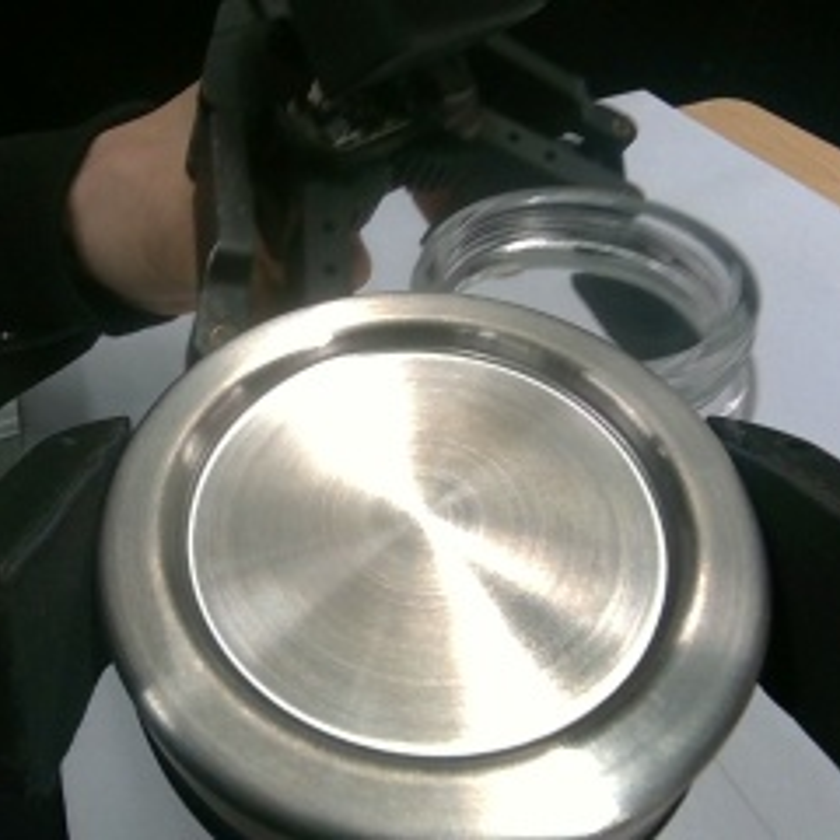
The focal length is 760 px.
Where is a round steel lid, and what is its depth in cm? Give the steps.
Pixel: (432, 593)
Edge pixels: (103, 565), (761, 565)
Size in pixels = 761 − 103 = 658 px
Physical size ≈ 6.6 cm
Depth = focal length × physical size / size in pixels = 760 × 6.6 / 658 = 7.6 cm
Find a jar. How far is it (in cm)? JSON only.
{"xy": [589, 253], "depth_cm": 17.6}
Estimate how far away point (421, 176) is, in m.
0.183
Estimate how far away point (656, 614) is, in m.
0.074
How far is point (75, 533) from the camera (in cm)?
7.6
